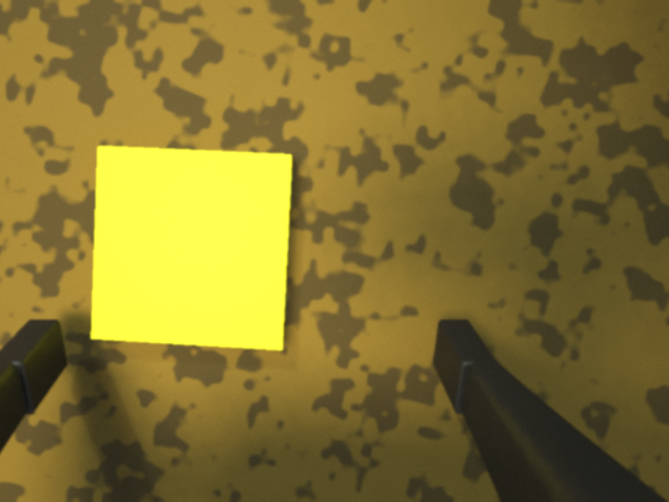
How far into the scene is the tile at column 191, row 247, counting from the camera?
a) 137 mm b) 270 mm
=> a
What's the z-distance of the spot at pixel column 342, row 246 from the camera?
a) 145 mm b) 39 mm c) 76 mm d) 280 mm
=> a
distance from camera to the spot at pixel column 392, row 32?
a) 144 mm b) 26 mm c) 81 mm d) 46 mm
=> a
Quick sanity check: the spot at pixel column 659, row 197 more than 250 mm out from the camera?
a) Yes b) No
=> b
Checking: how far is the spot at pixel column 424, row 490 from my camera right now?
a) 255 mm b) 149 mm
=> b
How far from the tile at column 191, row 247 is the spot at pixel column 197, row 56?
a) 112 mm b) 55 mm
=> b
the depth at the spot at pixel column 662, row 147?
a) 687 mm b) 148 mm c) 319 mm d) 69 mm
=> b
